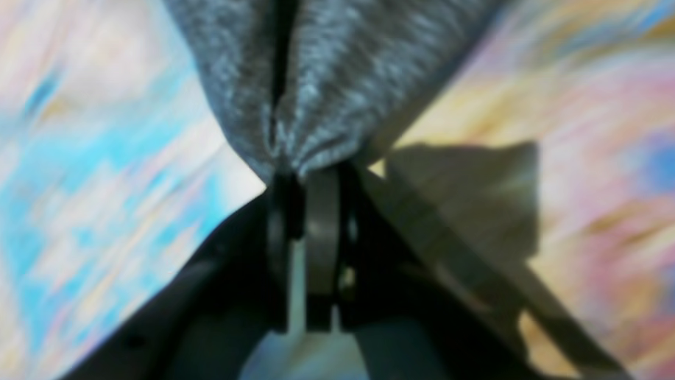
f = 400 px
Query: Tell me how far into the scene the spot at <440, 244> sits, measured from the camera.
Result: approx. 115 mm
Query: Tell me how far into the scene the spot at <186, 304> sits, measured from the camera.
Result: approx. 68 mm
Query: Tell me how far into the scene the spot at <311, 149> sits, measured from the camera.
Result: approx. 98 mm
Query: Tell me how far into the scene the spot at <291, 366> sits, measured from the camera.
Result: approx. 137 mm
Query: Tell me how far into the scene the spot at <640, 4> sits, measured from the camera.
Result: approx. 107 mm
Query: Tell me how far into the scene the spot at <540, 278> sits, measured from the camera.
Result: approx. 120 mm
